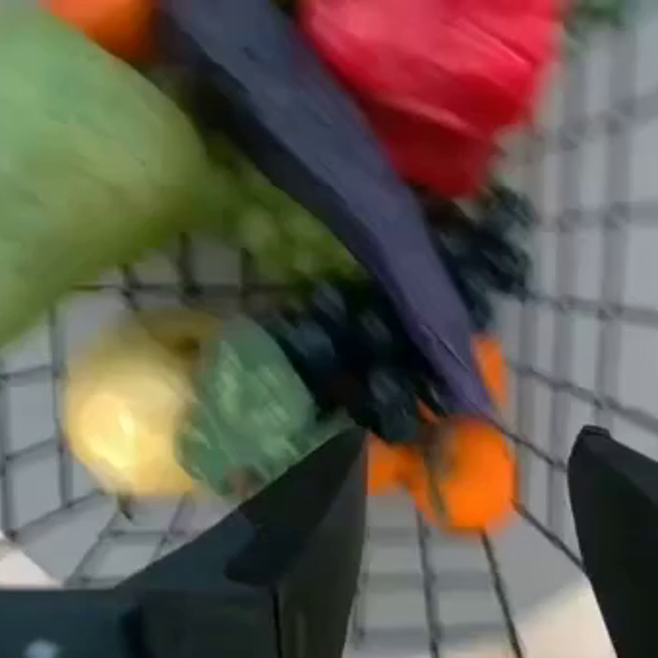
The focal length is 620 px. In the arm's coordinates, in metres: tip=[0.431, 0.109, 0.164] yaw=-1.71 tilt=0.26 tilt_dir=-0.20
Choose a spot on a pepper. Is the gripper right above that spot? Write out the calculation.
Pepper: pixel (438, 70)
Where the gripper would land: (434, 379)
Gap right in the image ≈ 0.001 m
Gap up in the image ≈ 0.093 m
Image right, in the arm's axes = (cos(yaw), sin(yaw)) = (cos(-1.71), sin(-1.71)) = (-0.139, -0.990)
Image up, in the arm's axes = (-sin(yaw), cos(yaw)) = (0.990, -0.139)
Move = gap right * image right + gap up * image up = 0.001 * (-0.139, -0.990) + 0.093 * (0.990, -0.139) = (0.092, -0.014) m
Goal = tip + move = (0.431, 0.109) + (0.092, -0.014) = (0.523, 0.095) m
Length of the move = sqrt(0.092^2 + (-0.014)^2) = 0.093 m
Lined up (within 0.02 m)? 0.093 >= 0.02, so no
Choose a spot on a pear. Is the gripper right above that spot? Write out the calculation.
Pear: pixel (43, 165)
Where the gripper would land: (434, 379)
Gap right in the image ≈ -0.104 m
Gap up in the image ≈ 0.060 m
Image right, in the arm's axes = (cos(yaw), sin(yaw)) = (cos(-1.71), sin(-1.71)) = (-0.139, -0.990)
Image up, in the arm's axes = (-sin(yaw), cos(yaw)) = (0.990, -0.139)
Move = gap right * image right + gap up * image up = -0.104 * (-0.139, -0.990) + 0.060 * (0.990, -0.139) = (0.074, 0.095) m
Goal = tip + move = (0.431, 0.109) + (0.074, 0.095) = (0.505, 0.204) m
Length of the move = sqrt(0.074^2 + 0.095^2) = 0.120 m
Lined up (within 0.02 m)? 0.120 >= 0.02, so no
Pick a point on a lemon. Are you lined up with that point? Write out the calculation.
Lemon: pixel (130, 418)
Where the gripper would land: (434, 379)
Gap right in the image ≈ -0.097 m
Gap up in the image ≈ -0.014 m
Image right, in the arm's axes = (cos(yaw), sin(yaw)) = (cos(-1.71), sin(-1.71)) = (-0.139, -0.990)
Image up, in the arm's axes = (-sin(yaw), cos(yaw)) = (0.990, -0.139)
Move = gap right * image right + gap up * image up = -0.097 * (-0.139, -0.990) + (-0.014) * (0.990, -0.139) = (0.000, 0.098) m
Goal = tip + move = (0.431, 0.109) + (0.000, 0.098) = (0.431, 0.207) m
Length of the move = sqrt(0.000^2 + 0.098^2) = 0.098 m
Lined up (within 0.02 m)? 0.098 >= 0.02, so no
